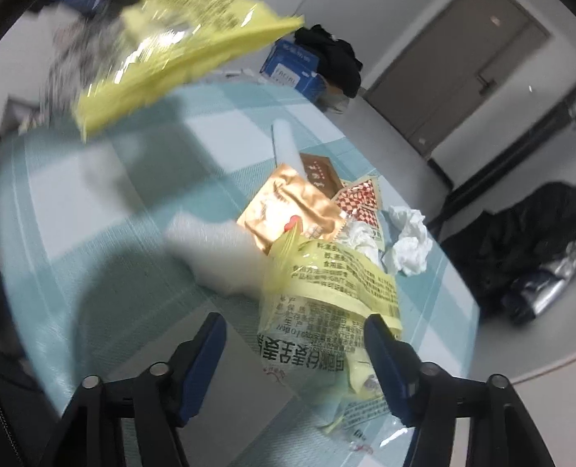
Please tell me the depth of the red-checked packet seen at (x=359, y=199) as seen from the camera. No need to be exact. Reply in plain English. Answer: The z-distance from the camera to the red-checked packet seen at (x=359, y=199) is 22 centimetres.
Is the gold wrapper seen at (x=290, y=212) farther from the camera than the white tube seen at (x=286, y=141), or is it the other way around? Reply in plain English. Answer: Depth comparison of the gold wrapper seen at (x=290, y=212) and the white tube seen at (x=286, y=141): the farther is the white tube.
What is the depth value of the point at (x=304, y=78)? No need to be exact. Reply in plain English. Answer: Measured from the camera, the point at (x=304, y=78) is 107 centimetres away.
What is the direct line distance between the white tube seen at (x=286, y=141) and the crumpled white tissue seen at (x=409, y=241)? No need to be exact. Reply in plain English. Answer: In the real scene, the white tube seen at (x=286, y=141) and the crumpled white tissue seen at (x=409, y=241) are separated by 15 centimetres, point to point.
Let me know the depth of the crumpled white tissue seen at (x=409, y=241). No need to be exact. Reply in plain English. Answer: The picture puts the crumpled white tissue seen at (x=409, y=241) at a depth of 22 centimetres.
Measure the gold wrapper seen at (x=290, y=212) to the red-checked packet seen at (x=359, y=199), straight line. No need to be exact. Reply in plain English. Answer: From the gold wrapper seen at (x=290, y=212) to the red-checked packet seen at (x=359, y=199) it is 9 centimetres.
